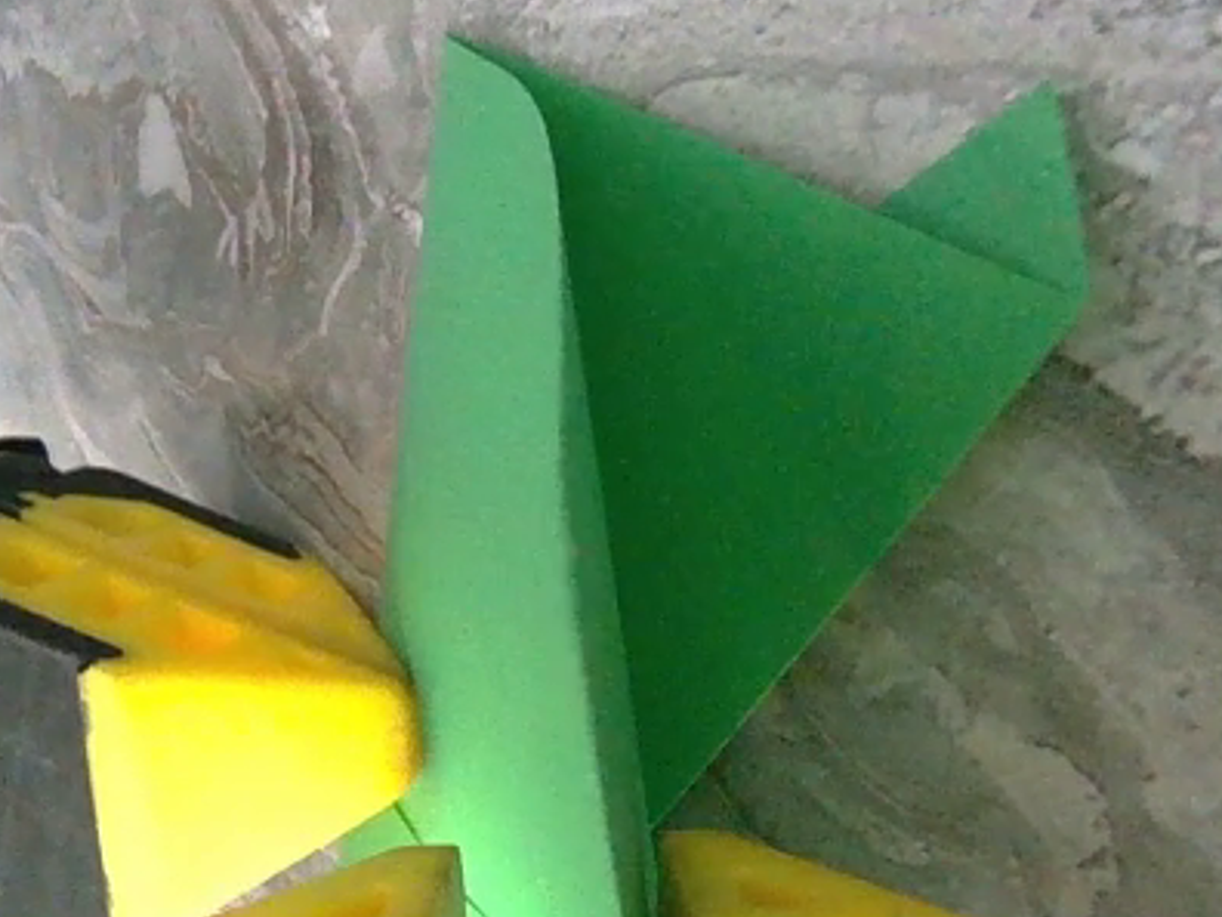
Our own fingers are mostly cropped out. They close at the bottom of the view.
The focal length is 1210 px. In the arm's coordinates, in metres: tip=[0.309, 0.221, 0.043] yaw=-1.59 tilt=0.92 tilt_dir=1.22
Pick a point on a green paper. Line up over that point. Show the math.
Green paper: pixel (702, 375)
Going straight down, the gripper lands at: (805, 783)
Gap right in the picture ≈ -0.007 m
Gap up in the picture ≈ 0.038 m
Picture right, in the arm's axes = (cos(yaw), sin(yaw)) = (cos(-1.59), sin(-1.59)) = (-0.019, -1.000)
Picture up, in the arm's axes = (-sin(yaw), cos(yaw)) = (1.000, -0.019)
Move = gap right · picture right + gap up · picture up = -0.007 · (-0.019, -1.000) + 0.038 · (1.000, -0.019) = (0.038, 0.006) m
New position = tip + move = (0.309, 0.221) + (0.038, 0.006) = (0.347, 0.227) m
Length of the move = √(0.038² + 0.006²) = 0.038 m
Lined up before the move (within 0.02 m)? 0.038 ≥ 0.02, so no
